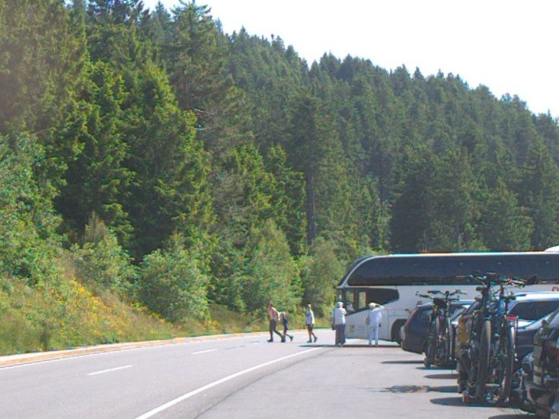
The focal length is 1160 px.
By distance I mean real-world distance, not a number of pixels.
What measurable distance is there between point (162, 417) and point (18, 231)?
36.0 m

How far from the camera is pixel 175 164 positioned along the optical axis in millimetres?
73553

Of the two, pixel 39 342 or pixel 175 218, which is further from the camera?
pixel 175 218

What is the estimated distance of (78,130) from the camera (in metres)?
63.6

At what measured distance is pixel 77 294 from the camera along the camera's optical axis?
5390 cm

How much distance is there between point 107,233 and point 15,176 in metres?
16.7

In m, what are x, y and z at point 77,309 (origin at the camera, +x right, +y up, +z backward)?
(-8.67, -4.06, -49.20)

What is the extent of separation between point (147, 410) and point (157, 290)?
5550cm

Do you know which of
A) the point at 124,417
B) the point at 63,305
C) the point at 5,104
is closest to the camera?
the point at 124,417

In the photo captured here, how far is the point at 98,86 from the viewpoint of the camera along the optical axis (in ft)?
251

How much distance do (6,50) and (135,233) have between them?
2020 cm

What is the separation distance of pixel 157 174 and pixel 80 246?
44.8 feet

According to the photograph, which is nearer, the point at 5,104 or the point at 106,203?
the point at 5,104

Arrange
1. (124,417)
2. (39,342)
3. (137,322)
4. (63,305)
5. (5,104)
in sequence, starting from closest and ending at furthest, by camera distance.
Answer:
(124,417), (39,342), (63,305), (5,104), (137,322)

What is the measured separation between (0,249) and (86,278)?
42.2 feet

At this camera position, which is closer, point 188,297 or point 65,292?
point 65,292

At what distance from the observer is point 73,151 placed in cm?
6347

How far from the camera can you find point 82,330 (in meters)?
46.1

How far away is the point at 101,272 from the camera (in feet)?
190

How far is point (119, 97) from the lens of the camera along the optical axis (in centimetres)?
7667

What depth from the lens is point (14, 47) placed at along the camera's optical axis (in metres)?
52.6

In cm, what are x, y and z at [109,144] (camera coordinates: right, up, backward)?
(-1034, 374, -7042)

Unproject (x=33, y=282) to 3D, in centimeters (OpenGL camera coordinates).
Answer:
(-1042, -291, -4860)
